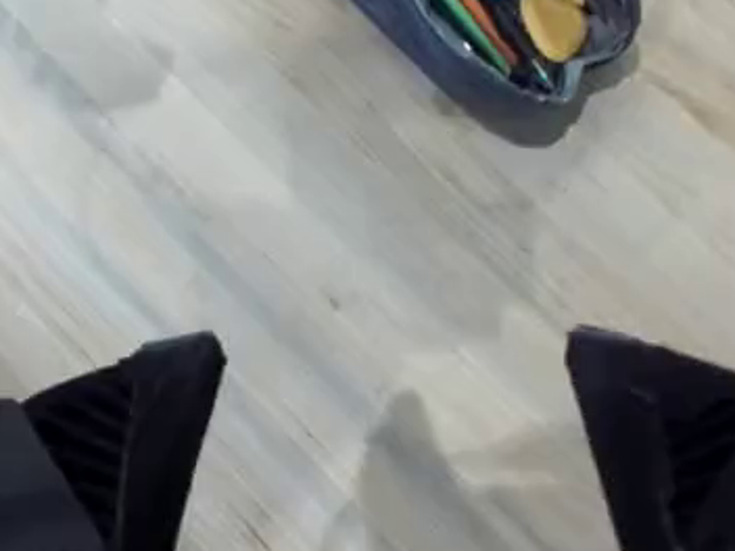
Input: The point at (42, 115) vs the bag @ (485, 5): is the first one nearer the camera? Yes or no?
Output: No
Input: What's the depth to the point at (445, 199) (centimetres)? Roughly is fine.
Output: Looks like 43 cm.
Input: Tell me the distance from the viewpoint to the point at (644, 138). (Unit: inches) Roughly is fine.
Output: It's about 16 in away.
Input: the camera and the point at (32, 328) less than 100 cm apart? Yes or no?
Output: Yes
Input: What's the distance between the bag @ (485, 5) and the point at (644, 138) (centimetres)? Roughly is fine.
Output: Roughly 11 cm in a straight line.
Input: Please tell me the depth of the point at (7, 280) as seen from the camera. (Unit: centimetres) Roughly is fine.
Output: 48 cm from the camera.
